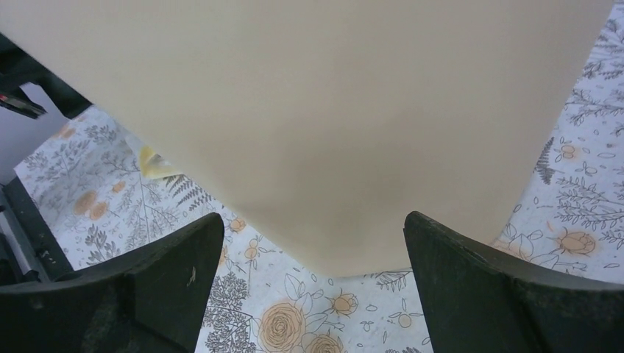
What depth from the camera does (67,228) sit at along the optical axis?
422 mm

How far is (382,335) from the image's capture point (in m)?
0.230

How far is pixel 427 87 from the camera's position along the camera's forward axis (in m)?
0.127

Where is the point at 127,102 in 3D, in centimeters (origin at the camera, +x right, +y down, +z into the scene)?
(-7.1, -3.0, 12.0)

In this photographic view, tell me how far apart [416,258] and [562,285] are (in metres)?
0.074

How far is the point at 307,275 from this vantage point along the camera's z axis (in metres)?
0.276

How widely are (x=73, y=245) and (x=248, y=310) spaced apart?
0.909ft

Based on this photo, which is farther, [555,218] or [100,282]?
[555,218]

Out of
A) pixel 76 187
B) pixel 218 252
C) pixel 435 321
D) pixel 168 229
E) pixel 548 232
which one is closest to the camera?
pixel 435 321

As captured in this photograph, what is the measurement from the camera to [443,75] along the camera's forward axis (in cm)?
12.4

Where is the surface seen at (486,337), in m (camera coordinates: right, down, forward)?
(0.043, 0.040, 0.079)

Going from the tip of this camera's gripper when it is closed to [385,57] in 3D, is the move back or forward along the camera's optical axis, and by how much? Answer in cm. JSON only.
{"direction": "back", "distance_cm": 3.3}

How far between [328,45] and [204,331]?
26.4 centimetres

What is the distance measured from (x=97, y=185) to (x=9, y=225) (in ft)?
0.492

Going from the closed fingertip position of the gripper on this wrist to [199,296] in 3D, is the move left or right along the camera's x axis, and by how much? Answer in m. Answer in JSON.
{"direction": "left", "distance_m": 0.043}

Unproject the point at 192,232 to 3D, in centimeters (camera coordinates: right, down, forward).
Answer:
(-4.4, 1.9, 11.4)

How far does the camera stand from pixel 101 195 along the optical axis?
43.7cm

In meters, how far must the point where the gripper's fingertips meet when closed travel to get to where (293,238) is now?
0.064

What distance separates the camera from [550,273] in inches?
3.03

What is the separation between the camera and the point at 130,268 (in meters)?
0.081

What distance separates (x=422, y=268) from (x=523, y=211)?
0.171 m

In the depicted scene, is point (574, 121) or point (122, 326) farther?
point (574, 121)

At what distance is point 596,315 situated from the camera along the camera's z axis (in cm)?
4.8

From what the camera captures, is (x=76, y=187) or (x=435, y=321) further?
(x=76, y=187)

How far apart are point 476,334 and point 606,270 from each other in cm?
19.6

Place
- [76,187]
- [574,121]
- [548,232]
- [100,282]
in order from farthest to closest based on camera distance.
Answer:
[76,187] → [574,121] → [548,232] → [100,282]

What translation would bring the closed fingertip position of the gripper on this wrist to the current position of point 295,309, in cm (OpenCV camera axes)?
(-1.5, 8.8, 11.2)
